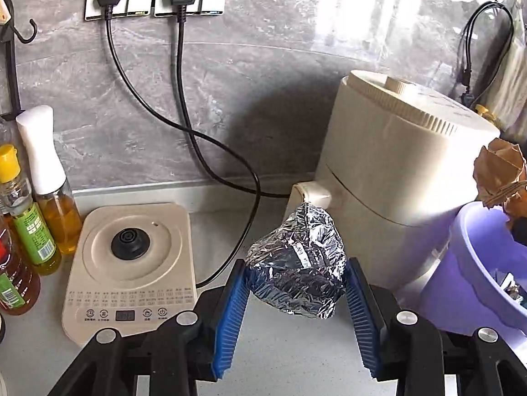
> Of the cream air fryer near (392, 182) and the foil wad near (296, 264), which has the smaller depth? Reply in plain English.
Of the cream air fryer near (392, 182) and the foil wad near (296, 264), the camera is closer to the foil wad.
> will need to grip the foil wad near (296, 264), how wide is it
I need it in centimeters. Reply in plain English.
A grasp on the foil wad near (296, 264) requires a jaw opening of about 4.4cm.
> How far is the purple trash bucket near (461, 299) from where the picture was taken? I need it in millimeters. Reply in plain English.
From the viewpoint of this photo, the purple trash bucket near (461, 299) is 232mm away.
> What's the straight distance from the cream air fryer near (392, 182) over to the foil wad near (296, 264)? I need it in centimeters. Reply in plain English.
The actual distance between the cream air fryer near (392, 182) and the foil wad near (296, 264) is close to 19.0cm.
